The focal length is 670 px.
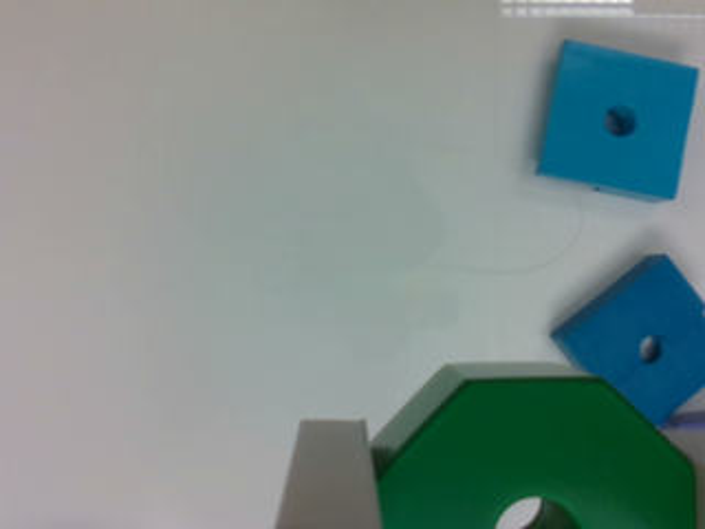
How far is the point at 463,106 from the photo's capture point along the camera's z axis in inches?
13.90

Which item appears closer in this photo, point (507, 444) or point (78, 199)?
point (507, 444)

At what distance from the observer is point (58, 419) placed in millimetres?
348

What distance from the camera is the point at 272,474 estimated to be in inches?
13.90

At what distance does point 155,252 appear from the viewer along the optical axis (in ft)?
1.142

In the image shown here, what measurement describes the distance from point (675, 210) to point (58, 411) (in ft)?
1.104

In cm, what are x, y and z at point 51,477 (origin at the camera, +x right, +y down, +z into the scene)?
(-15.4, 11.0, 34.9)

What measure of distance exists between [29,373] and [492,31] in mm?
295

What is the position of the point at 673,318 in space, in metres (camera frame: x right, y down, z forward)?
(0.162, 0.028, 0.346)

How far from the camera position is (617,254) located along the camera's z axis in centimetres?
35.8

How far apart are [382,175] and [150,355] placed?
152 millimetres

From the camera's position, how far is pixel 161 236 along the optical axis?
34.8 cm

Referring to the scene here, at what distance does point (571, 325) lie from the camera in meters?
0.349

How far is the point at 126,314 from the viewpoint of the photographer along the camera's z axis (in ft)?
1.143

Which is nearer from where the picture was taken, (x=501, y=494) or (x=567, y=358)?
(x=501, y=494)

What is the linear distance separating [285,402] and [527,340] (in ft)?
0.431

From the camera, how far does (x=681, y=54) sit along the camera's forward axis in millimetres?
358

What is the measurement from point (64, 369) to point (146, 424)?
5.0cm

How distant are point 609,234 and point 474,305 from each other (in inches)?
3.14

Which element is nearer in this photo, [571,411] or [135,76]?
[571,411]

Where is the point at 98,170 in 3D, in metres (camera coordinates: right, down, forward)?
(-0.130, -0.047, 0.346)
